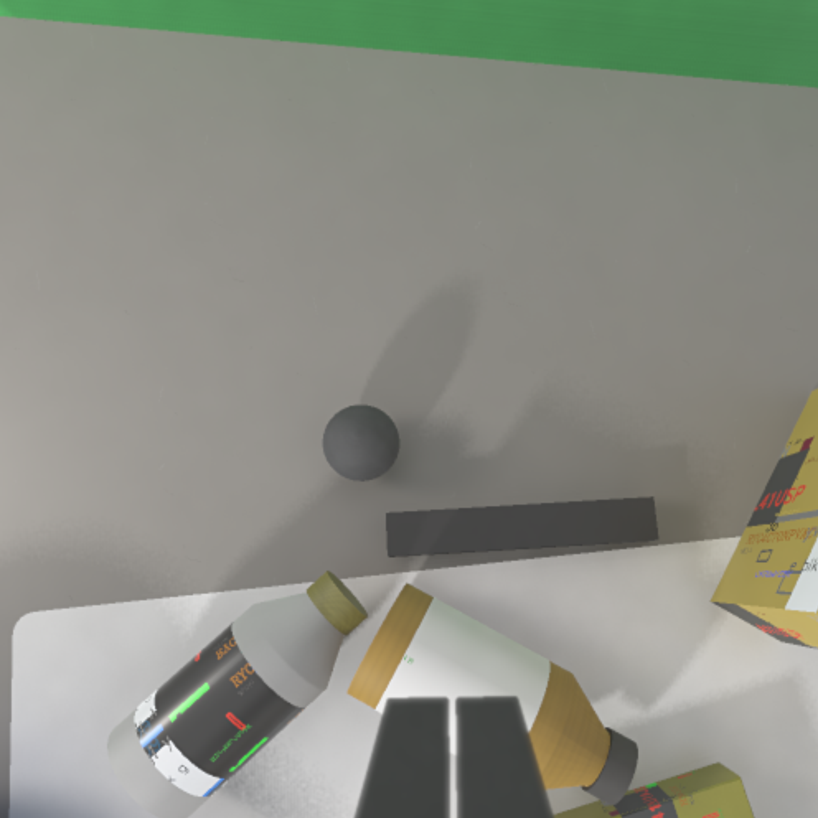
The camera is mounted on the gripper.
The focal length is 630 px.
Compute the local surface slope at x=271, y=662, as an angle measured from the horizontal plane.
4 degrees

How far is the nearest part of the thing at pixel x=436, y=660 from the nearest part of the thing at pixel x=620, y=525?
1.6 cm

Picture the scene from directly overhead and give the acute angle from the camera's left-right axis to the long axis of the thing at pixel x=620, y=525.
3 degrees

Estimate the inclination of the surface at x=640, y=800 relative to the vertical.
1 degree

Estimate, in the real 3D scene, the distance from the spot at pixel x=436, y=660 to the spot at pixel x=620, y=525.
12.1 cm

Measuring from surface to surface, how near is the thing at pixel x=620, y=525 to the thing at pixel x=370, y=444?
1.8 cm

